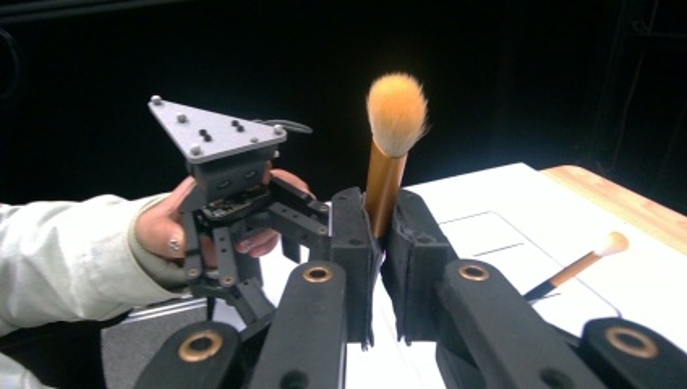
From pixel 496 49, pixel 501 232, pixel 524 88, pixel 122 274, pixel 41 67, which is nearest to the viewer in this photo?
pixel 122 274

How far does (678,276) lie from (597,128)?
45.44 inches

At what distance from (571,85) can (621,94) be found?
0.181 metres

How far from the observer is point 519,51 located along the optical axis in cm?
115.5

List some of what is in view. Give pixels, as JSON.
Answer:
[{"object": "orange bristles", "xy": [396, 101]}]

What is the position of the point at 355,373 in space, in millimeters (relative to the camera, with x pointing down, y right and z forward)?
(153, 11, 299)

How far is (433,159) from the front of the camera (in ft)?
4.141

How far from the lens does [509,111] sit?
124.2cm

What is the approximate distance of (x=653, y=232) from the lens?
0.435 metres

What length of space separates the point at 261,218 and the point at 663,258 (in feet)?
1.382

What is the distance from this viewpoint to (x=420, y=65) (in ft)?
3.609

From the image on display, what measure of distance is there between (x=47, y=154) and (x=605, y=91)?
5.950 feet

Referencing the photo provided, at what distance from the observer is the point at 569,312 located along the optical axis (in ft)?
1.076

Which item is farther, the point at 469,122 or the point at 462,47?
the point at 469,122

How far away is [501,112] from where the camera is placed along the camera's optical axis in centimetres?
123.8

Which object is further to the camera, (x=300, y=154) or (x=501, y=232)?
(x=300, y=154)

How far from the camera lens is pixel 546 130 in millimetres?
1314

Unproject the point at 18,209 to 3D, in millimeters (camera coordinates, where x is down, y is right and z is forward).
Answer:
(17, -347, 374)
